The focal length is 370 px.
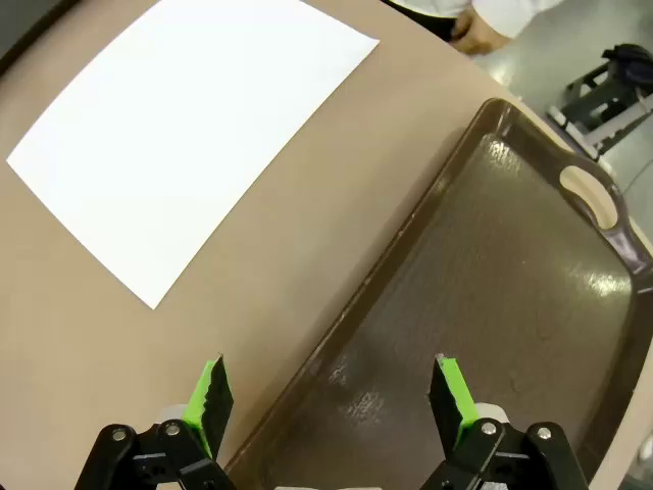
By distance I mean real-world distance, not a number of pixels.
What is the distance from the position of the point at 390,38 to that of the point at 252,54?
0.119 meters

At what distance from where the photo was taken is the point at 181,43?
284 mm

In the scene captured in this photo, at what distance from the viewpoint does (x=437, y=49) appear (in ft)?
0.913

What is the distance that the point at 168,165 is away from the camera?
0.264 m

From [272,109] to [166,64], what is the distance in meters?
0.114

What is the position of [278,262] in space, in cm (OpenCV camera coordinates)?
(-2.7, 0.4, 25.0)

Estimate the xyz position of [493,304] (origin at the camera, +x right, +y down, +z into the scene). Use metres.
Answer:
(0.124, 0.034, 0.241)

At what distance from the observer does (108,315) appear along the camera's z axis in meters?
0.246

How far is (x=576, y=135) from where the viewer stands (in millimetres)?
1118

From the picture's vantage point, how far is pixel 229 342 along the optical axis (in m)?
0.241

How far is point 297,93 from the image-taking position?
0.890 feet

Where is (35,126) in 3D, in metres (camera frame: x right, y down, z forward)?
(-0.279, -0.129, 0.275)

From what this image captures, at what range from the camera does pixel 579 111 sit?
42.25 inches

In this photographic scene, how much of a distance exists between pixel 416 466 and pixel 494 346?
99 millimetres

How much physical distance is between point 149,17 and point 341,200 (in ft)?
0.896

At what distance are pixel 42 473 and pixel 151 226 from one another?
25.1 centimetres

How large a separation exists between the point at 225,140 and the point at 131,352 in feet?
0.564

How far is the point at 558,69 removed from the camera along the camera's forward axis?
3.942 ft
